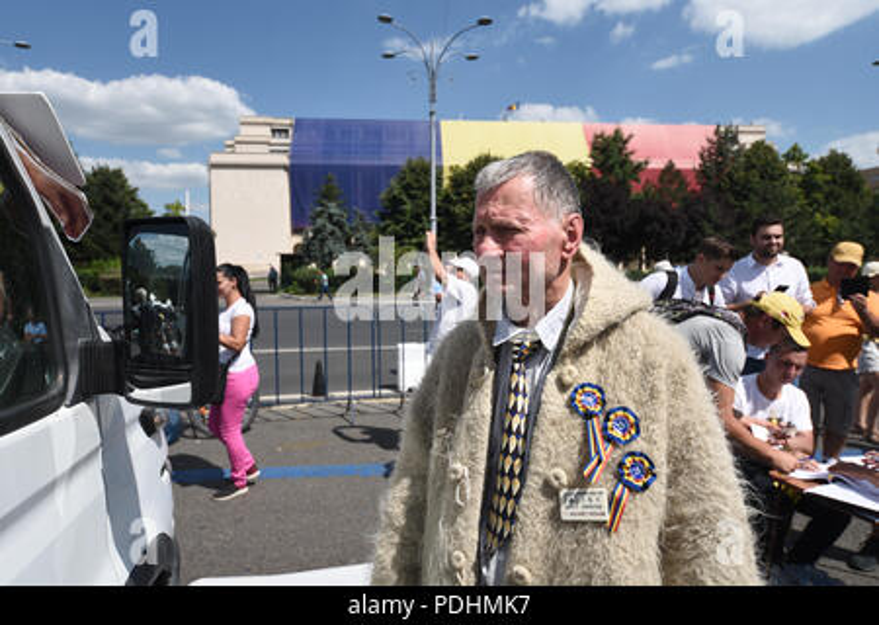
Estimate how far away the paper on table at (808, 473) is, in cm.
292.2
